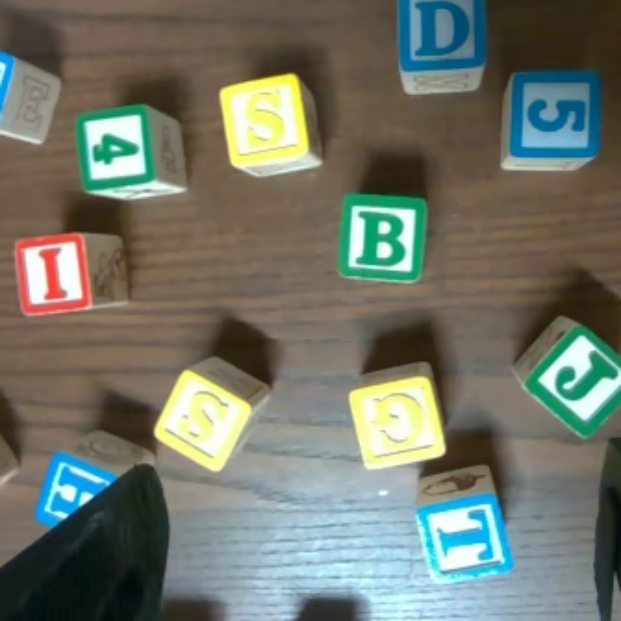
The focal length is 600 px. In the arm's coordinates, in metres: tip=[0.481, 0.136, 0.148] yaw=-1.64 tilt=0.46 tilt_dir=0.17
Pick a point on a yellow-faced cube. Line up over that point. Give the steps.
Yellow-faced cube: at (393, 397)
Where the gripper would land: (406, 386)
Gap right in the image ≈ -0.004 m
Gap up in the image ≈ -0.004 m
Image right, in the arm's axes = (cos(yaw), sin(yaw)) = (cos(-1.64), sin(-1.64)) = (-0.069, -0.998)
Image up, in the arm's axes = (-sin(yaw), cos(yaw)) = (0.998, -0.069)
Move = gap right × image right + gap up × image up = -0.004 × (-0.069, -0.998) + (-0.004) × (0.998, -0.069) = (-0.004, 0.004) m
Target = tip + move = (0.481, 0.136) + (-0.004, 0.004) = (0.477, 0.140) m
Distance to move = √((-0.004)² + 0.004²) = 0.006 m
Already lined up (within 0.02 m)? 0.006 < 0.02, so yes
